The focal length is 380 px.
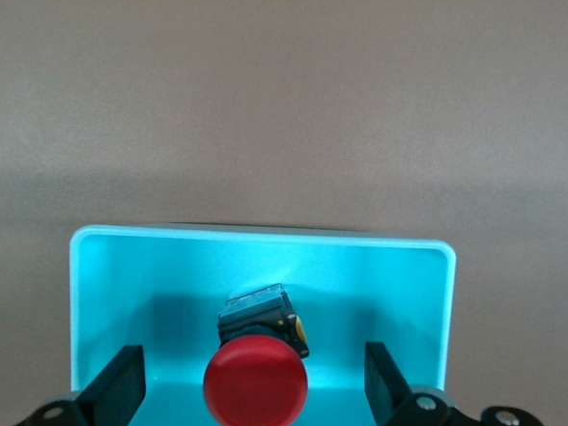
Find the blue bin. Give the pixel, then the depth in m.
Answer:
(257, 255), 0.210 m

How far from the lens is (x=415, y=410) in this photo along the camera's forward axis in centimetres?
10.3

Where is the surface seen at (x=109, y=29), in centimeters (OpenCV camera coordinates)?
(-9.4, -9.9, 19.8)

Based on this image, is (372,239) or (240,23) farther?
(240,23)

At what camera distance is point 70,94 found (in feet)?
0.66

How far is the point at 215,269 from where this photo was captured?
0.691ft

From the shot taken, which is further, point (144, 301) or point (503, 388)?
point (503, 388)

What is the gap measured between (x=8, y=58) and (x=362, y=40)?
0.629 feet

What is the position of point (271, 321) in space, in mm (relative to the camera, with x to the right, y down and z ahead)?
(-6, 49, 171)

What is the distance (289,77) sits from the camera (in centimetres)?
20.3

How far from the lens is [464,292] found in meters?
0.22

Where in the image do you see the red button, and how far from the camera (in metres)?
(255,384), 0.136 metres

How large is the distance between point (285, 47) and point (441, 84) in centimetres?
8.9

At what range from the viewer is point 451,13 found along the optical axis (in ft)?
0.67

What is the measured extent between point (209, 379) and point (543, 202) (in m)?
0.20

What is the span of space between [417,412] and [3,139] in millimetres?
234

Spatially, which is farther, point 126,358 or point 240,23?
point 240,23

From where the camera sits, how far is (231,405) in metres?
0.14

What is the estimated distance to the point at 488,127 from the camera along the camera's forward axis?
210mm
